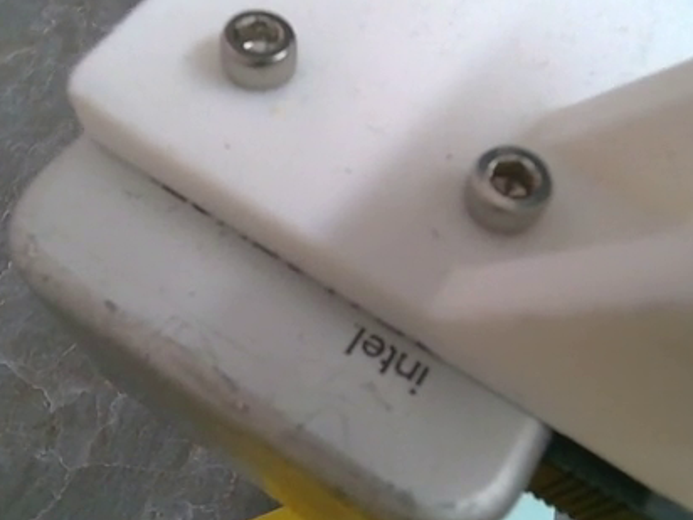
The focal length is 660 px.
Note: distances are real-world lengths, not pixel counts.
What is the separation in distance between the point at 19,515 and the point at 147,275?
206mm

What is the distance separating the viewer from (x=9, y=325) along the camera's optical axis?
24.8 centimetres

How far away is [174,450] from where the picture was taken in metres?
0.23

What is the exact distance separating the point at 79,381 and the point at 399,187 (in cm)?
22.3

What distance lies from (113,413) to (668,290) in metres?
0.23

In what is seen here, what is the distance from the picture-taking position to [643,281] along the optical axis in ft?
0.13

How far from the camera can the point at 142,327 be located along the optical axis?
0.150ft

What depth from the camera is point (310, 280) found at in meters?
0.05

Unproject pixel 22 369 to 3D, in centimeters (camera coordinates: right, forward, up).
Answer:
(-11.8, 23.9, -4.0)

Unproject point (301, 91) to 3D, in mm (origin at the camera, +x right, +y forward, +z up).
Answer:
(-3, 50, 13)

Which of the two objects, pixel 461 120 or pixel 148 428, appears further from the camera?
pixel 148 428

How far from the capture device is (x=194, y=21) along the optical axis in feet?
0.17

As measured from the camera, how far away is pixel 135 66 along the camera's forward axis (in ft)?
0.17

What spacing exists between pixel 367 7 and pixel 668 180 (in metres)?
0.03

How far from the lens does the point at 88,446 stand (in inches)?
8.96

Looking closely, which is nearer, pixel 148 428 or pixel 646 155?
pixel 646 155
